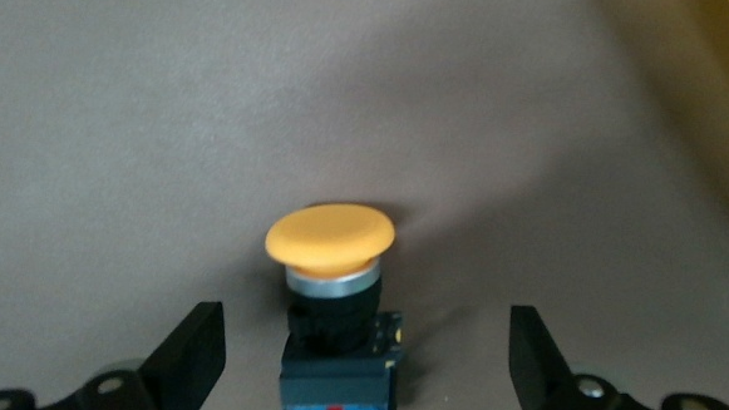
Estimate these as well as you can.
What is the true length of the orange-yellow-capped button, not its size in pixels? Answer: About 0.040 meters.
